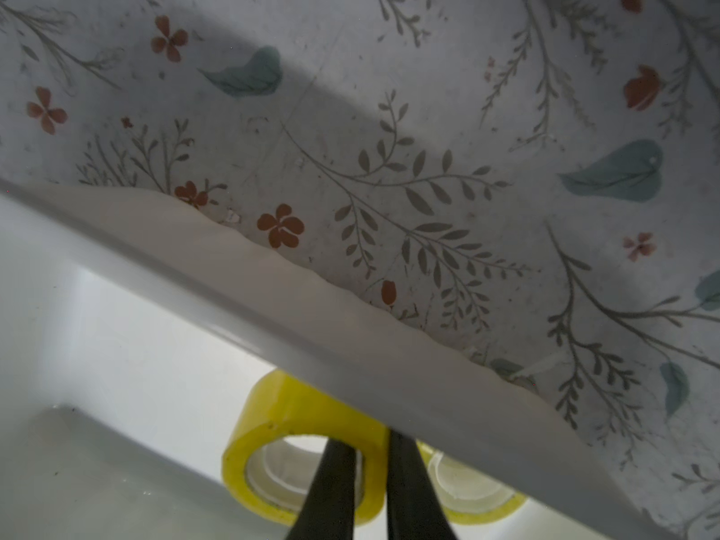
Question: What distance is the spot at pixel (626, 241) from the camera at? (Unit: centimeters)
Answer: ~11 cm

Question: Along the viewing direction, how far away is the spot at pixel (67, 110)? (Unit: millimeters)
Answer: ~115 mm

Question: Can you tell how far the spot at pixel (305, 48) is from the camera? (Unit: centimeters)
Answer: ~10 cm

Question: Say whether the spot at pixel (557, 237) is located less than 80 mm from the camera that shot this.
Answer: no

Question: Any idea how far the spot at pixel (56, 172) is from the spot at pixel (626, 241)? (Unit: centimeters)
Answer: ~22 cm

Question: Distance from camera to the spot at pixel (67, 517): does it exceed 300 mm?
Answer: no

